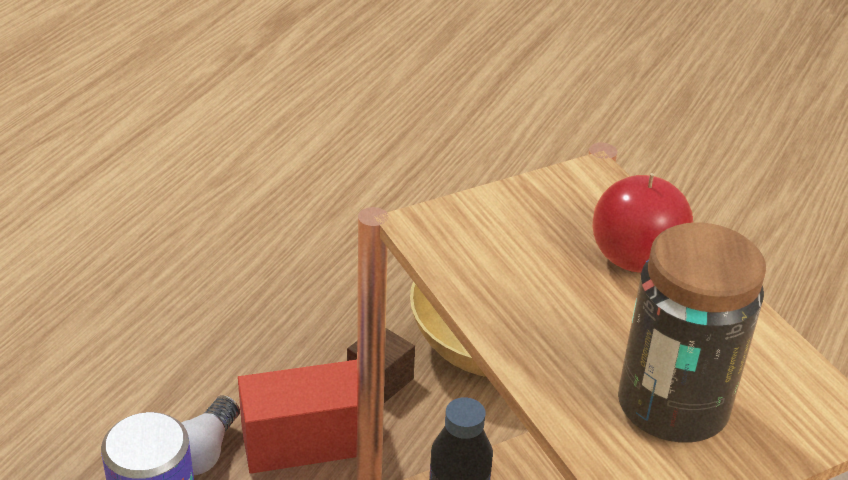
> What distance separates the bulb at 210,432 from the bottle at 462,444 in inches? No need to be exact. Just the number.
10
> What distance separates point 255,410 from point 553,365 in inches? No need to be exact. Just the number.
15
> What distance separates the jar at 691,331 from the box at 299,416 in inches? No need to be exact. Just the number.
19
